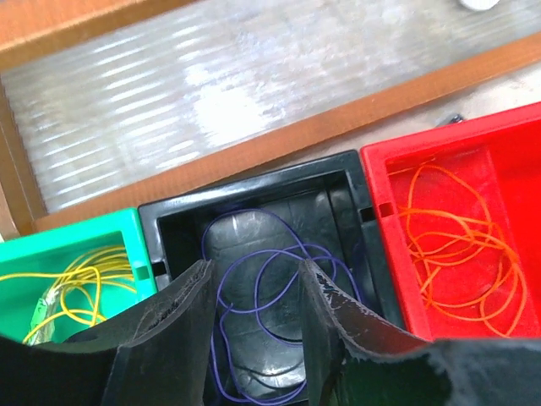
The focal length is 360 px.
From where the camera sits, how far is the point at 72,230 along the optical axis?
192mm

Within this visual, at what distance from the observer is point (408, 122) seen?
0.276 meters

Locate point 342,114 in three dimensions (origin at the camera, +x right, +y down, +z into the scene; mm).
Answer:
(51, -63, 258)

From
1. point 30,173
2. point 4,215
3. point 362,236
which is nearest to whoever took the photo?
point 362,236

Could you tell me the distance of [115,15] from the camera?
12.1cm

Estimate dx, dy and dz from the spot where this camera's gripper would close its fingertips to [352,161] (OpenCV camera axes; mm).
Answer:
(48, -48, 40)

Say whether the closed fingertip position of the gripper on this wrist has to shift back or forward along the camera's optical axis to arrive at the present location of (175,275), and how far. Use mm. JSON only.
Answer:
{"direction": "forward", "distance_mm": 47}

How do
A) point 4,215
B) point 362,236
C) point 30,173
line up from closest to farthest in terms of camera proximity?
point 362,236
point 4,215
point 30,173

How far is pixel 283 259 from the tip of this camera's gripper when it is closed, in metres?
0.117

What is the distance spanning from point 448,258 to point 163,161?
0.222 metres

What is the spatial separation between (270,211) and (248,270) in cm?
4.5

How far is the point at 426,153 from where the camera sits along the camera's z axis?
0.202m

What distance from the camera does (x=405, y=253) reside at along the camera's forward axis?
0.600 ft

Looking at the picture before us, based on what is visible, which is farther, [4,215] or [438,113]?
[438,113]

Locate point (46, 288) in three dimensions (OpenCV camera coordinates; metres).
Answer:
(-0.151, 0.058, 0.244)

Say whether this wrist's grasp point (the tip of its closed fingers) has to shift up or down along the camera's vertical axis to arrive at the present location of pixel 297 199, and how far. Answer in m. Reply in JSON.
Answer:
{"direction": "up", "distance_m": 0.029}

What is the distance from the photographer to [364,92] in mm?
281

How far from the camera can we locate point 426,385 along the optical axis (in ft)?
0.119

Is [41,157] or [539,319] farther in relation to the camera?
[41,157]

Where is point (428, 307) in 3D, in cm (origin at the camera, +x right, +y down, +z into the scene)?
(11.4, 7.5, 25.7)

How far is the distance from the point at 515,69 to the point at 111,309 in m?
0.343

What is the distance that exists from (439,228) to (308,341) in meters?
0.188

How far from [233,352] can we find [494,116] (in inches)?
8.71

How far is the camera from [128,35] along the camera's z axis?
0.930 ft

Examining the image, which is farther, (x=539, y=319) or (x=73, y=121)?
(x=73, y=121)

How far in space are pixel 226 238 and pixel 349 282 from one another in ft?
0.309

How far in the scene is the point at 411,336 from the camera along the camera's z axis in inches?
2.80
